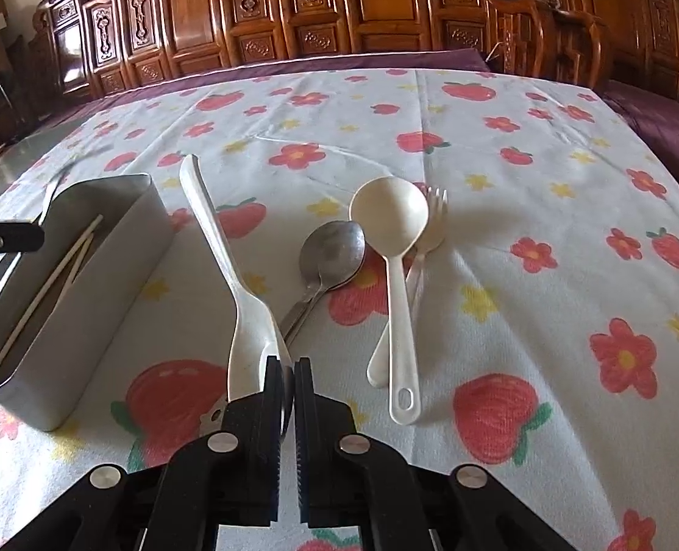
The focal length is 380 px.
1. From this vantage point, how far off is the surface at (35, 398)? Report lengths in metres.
0.151 metres
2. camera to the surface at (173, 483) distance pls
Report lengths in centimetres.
5.9 centimetres
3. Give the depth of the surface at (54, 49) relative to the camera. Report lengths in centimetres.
117.3 centimetres
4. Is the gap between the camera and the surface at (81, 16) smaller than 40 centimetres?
Nope
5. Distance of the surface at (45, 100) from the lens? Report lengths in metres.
1.334 metres
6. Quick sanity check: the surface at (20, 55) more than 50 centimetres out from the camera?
Yep
